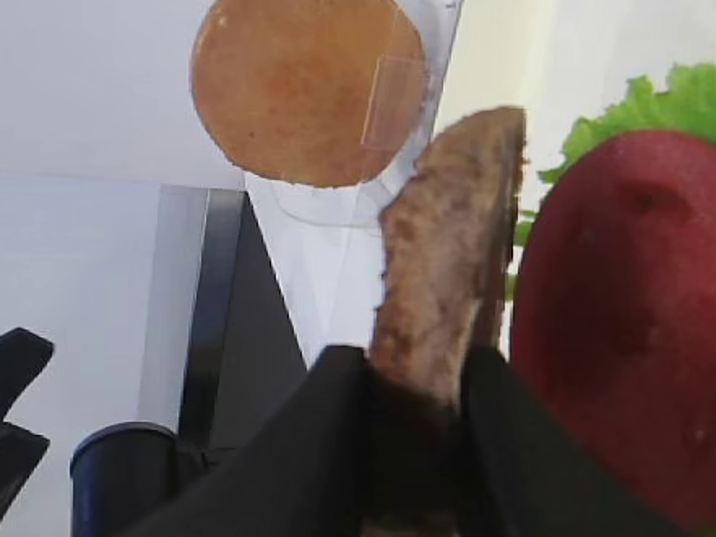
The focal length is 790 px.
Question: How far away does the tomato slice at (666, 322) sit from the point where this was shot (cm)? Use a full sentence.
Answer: The depth of the tomato slice at (666, 322) is 14.9 cm.

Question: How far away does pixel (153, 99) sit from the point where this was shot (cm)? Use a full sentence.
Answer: The depth of pixel (153, 99) is 75.1 cm.

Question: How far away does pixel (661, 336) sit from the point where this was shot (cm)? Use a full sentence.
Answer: The depth of pixel (661, 336) is 15.0 cm.

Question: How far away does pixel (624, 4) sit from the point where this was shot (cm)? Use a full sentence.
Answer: The depth of pixel (624, 4) is 20.8 cm.

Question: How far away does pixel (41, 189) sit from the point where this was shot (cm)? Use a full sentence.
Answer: The depth of pixel (41, 189) is 131.4 cm.

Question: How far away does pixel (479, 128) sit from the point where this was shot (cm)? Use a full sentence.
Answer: The depth of pixel (479, 128) is 11.8 cm.

